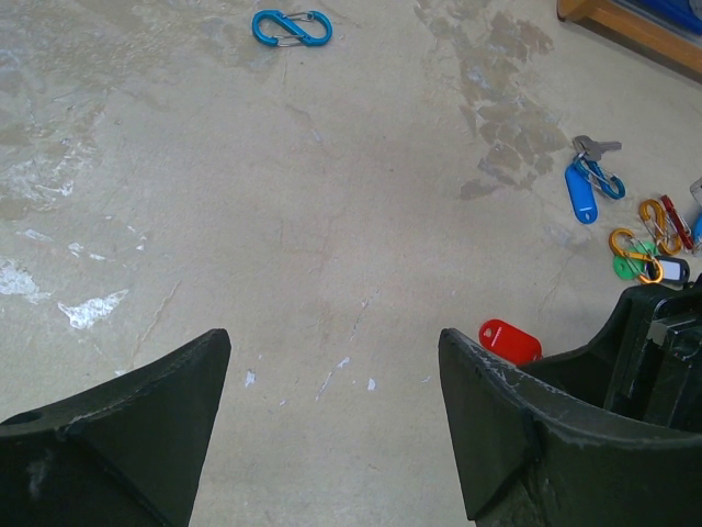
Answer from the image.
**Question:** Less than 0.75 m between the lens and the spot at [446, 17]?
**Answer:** yes

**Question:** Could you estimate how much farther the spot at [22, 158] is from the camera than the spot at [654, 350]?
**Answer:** 0.031 m

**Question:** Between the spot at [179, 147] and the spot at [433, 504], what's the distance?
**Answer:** 0.258 m

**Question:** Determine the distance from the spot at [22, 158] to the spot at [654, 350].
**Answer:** 0.312 m

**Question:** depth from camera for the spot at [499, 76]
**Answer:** 0.324 m

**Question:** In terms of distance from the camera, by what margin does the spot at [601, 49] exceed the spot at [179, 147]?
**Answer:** 0.128 m

